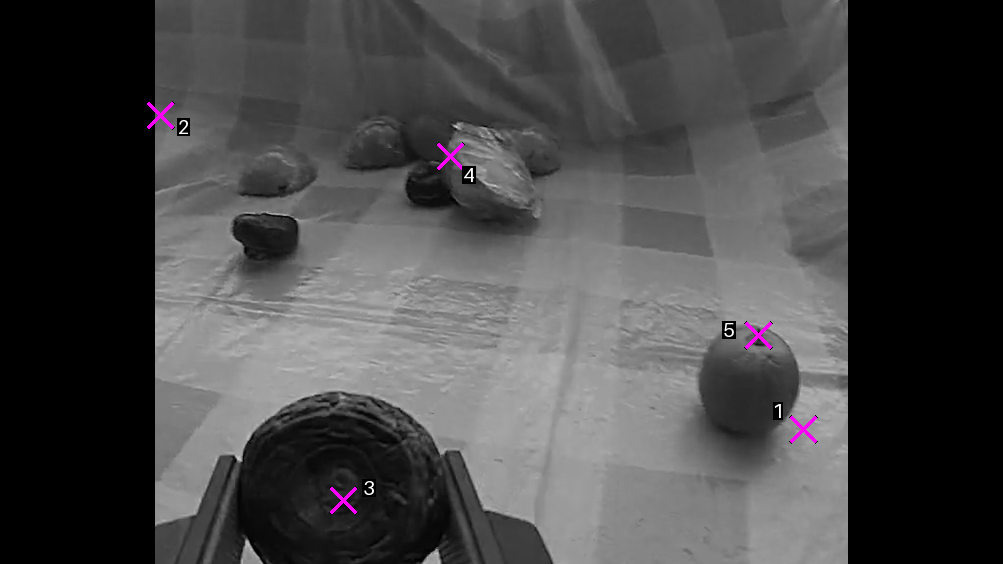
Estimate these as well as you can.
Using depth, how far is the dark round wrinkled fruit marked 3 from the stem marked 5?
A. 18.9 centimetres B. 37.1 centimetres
A.

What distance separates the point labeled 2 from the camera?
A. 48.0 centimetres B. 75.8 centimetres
A.

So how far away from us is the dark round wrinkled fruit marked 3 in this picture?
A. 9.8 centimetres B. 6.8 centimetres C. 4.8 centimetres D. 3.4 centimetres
A.

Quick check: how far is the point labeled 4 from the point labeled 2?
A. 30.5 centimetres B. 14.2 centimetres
A.

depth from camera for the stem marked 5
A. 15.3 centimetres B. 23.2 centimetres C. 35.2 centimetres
B.

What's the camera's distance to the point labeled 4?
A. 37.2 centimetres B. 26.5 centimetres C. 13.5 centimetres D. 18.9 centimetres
A.

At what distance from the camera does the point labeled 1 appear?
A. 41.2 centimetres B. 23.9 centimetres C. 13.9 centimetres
B.

